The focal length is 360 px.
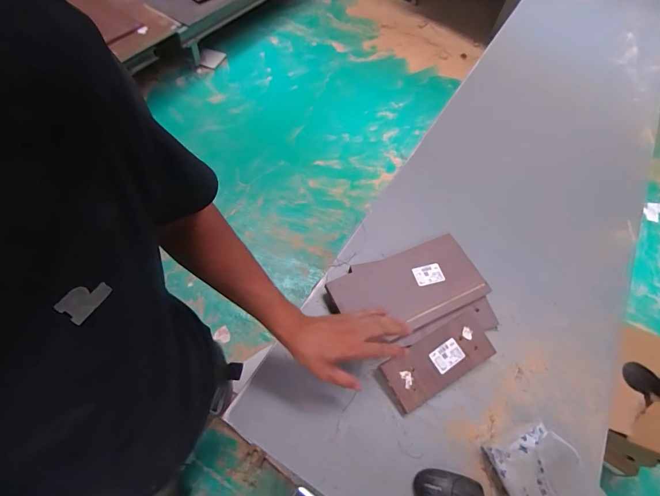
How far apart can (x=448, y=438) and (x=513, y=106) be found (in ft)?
4.866

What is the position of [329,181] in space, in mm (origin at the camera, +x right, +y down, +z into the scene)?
(-5, -373, 2038)

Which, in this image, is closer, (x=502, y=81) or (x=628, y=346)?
(x=628, y=346)

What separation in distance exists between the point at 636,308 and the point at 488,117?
1218mm

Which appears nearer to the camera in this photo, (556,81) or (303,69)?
(556,81)

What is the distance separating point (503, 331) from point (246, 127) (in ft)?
6.153

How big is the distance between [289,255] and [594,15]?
1654 millimetres

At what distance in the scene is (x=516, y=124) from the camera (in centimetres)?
158.1

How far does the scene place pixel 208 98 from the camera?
2256 millimetres

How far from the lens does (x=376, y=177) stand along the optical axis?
6.801 ft

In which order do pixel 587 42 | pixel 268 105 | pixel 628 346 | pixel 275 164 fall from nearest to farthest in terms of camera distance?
pixel 628 346
pixel 587 42
pixel 275 164
pixel 268 105

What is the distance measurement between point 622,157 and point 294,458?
1.321 metres

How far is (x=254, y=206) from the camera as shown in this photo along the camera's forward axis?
1.870 metres

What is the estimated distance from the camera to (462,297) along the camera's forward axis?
730mm

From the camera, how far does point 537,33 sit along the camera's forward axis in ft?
5.350

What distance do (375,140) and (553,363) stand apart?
178.8 cm

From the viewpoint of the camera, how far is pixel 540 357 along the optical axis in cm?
70.5

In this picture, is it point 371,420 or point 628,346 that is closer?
point 371,420

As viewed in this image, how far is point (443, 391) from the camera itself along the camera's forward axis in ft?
2.177

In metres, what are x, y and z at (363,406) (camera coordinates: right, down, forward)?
(0.059, 0.276, 0.633)

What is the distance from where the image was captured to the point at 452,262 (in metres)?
0.762

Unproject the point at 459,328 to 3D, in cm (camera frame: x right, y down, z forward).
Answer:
(24.7, 15.4, 69.4)

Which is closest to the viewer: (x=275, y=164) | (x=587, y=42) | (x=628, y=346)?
(x=628, y=346)
